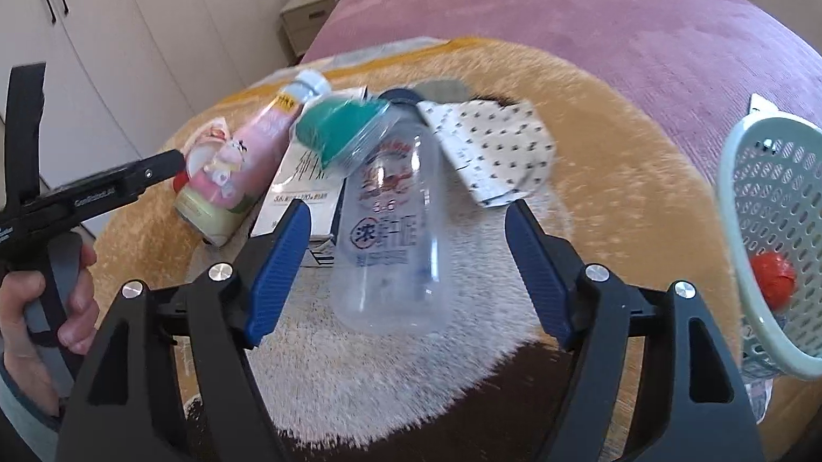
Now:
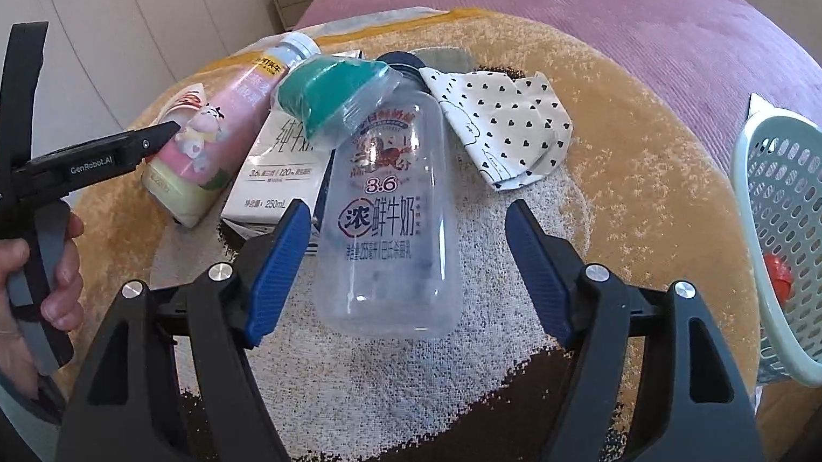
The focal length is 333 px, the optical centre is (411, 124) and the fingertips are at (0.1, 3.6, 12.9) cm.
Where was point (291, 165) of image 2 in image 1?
[310, 191]
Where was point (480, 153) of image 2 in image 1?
[471, 175]
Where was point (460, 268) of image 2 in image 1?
[455, 274]
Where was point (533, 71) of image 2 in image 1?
[521, 98]
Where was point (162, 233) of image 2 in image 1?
[193, 253]
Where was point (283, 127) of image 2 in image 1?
[301, 158]
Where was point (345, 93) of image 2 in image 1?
[353, 130]
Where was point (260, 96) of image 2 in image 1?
[278, 130]
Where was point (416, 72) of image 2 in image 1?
[414, 107]
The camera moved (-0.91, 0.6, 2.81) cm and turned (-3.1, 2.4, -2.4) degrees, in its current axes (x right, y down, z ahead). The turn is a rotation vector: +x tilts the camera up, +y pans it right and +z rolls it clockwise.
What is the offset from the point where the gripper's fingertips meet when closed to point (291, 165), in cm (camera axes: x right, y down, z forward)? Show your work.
Same point in image 1: (310, 191)
Lens distortion: small
Corrected for the turn = (310, 191) rotated by (3.1, -2.4, 2.4) degrees = (293, 169)
Parallax in y = 169 - 165 = 4 px, too small to triangulate
Depth by eye ~ 15.6 cm
Right of the camera ~ -5.9 cm
Down from the camera ~ 2.0 cm
From the fingertips = (right, down, depth) - fingertips = (-5.9, 2.0, 15.6) - (0.1, 3.6, 12.9) = (-6.0, -1.6, 2.7) cm
Would the fingertips close on that exact spot? no
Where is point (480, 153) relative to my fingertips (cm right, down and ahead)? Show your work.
Same point in image 1: (471, 175)
Lens distortion: small
Corrected for the turn = (471, 175) rotated by (3.1, -2.4, 2.4) degrees = (455, 159)
Parallax in x = 455 - 480 = -25 px
Pixels from centre = 455 - 411 = 44 px
Depth = (focal length * move right - pixels from centre * move ahead) / parallax = (333 * (-0.91) - 44 * 2.81) / (-25) = (-303.03 - 123.64) / (-25) = -426.67 / (-25) = 17.1 cm
Right of the camera = (x - centre x) * depth / focal length = (480 - 411) * 17.1 / 333 = 3.5 cm
Down from the camera = (y - centre y) * depth / focal length = (153 - 124) * 17.1 / 333 = 1.5 cm
From the fingertips = (right, down, depth) - fingertips = (3.5, 1.5, 17.1) - (0.1, 3.6, 12.9) = (3.4, -2.1, 4.2) cm
Would the fingertips close on that exact spot? no
